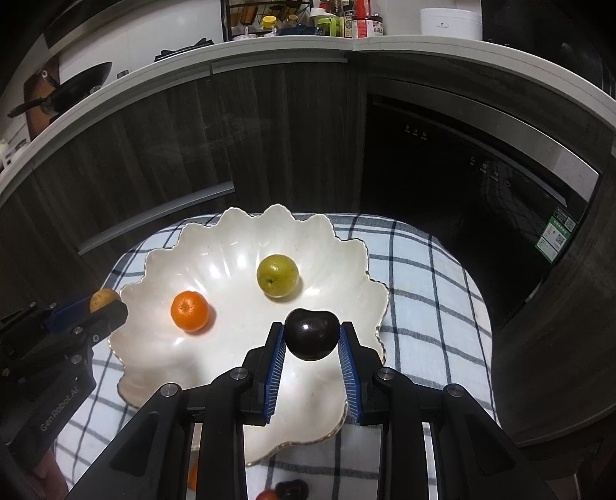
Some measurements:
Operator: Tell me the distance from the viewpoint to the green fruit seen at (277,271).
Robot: 247 mm
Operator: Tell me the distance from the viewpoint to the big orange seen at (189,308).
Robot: 226 mm
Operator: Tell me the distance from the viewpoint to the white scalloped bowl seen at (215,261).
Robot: 293 mm
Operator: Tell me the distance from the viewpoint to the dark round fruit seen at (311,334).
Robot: 110 mm
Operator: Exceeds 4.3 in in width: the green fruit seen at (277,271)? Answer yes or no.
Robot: no
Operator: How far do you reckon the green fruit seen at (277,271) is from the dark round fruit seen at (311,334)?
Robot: 145 mm
